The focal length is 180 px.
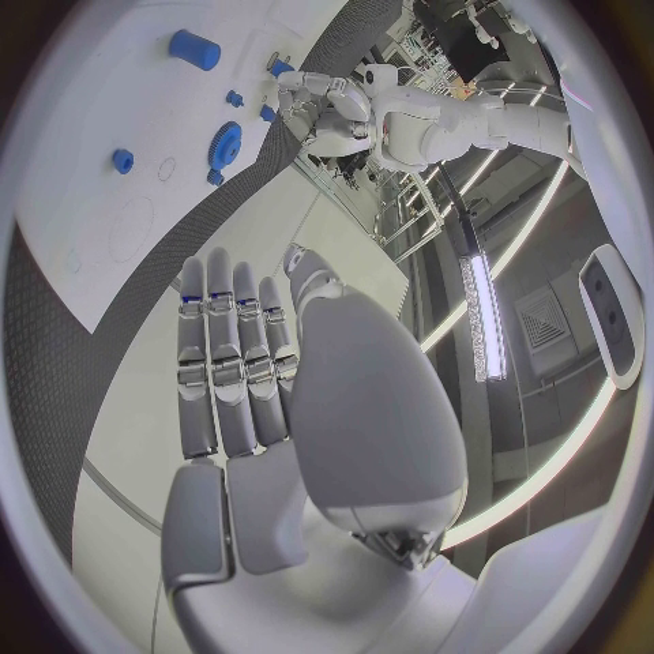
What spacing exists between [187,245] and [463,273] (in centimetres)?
83.0

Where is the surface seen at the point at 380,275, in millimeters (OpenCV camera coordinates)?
(437, -305, 1284)

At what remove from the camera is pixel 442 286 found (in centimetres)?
233.6

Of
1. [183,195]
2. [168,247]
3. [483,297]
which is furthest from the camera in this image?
[483,297]

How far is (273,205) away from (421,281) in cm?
233.5

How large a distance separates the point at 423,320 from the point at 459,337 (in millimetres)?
564

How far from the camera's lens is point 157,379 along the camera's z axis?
2.230 ft

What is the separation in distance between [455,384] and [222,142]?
278.2 centimetres

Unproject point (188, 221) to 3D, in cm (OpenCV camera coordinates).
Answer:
(-22.2, -14.3, 24.1)

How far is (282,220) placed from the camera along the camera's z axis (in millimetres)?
1258

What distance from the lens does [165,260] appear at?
9.06 inches

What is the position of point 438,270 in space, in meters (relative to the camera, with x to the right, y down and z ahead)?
(1.786, -0.704, 2.428)

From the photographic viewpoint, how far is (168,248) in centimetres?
22.1

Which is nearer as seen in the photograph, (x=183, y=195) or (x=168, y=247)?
(x=183, y=195)

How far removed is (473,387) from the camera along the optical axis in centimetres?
178.1

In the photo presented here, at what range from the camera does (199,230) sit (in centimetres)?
30.4

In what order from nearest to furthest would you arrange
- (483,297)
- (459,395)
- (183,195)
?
(183,195)
(483,297)
(459,395)

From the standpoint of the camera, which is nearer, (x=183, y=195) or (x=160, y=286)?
(x=183, y=195)

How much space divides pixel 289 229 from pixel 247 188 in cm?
93.1

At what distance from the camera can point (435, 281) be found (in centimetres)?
241.8

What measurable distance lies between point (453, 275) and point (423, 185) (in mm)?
1640

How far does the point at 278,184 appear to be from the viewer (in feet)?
3.911

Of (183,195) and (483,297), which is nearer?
(183,195)
